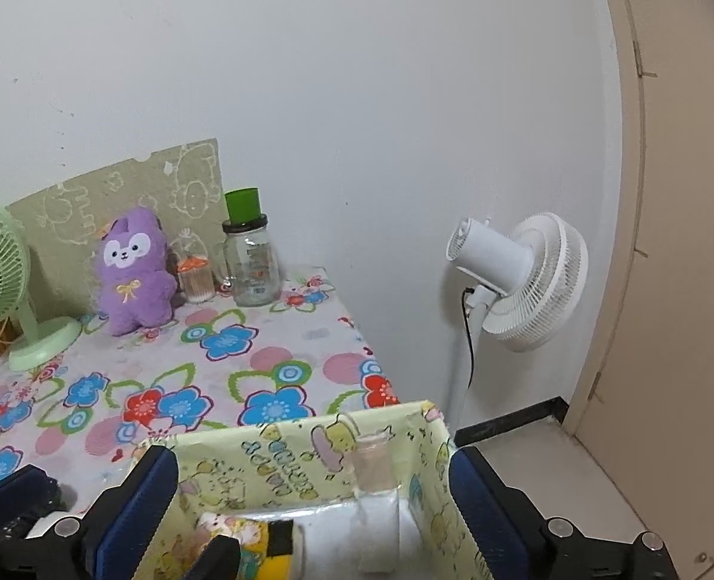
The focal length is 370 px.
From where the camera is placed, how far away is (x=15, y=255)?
374 mm

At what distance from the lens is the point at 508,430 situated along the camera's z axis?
1.213 meters

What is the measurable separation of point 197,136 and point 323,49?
28.4 cm

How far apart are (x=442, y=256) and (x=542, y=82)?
52.7 centimetres

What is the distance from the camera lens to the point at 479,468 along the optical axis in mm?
92

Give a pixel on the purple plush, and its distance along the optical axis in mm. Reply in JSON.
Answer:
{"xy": [134, 281], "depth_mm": 520}

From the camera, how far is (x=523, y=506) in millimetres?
72

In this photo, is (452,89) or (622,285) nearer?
(452,89)

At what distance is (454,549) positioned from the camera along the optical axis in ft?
0.527

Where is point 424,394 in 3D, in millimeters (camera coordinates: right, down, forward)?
(189, 278, 966)

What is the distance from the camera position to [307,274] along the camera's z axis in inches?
27.28

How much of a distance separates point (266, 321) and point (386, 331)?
1.243ft

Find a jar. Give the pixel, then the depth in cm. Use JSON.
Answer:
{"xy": [251, 270], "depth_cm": 55.7}

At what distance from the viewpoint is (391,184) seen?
0.722 metres

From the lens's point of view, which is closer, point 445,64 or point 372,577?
point 372,577

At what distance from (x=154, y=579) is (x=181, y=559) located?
0.124ft

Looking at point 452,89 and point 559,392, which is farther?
point 559,392

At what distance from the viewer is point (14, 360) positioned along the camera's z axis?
43.9cm

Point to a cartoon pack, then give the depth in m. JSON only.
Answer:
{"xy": [265, 556], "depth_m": 0.180}

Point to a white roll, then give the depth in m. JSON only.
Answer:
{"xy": [378, 529], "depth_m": 0.189}

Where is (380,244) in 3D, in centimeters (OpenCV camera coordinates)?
(5.0, -9.5, 76.7)
